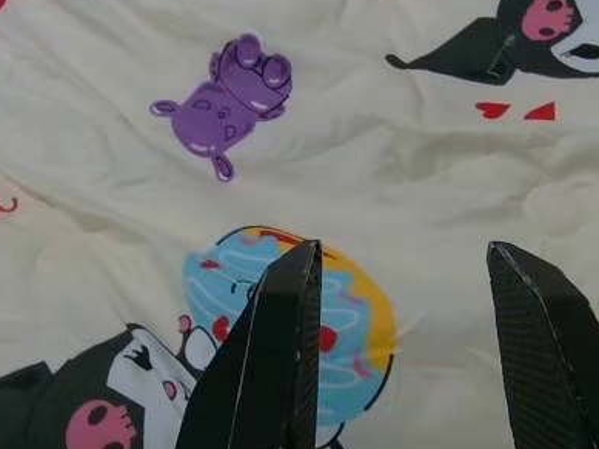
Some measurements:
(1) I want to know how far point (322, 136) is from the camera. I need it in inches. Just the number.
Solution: 17.2
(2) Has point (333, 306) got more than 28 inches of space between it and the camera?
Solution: Nope.
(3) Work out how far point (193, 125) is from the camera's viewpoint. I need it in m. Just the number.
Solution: 0.485
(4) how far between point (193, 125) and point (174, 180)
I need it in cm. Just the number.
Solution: 5.0
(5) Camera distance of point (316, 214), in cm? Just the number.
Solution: 41.5
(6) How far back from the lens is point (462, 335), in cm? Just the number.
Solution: 34.4
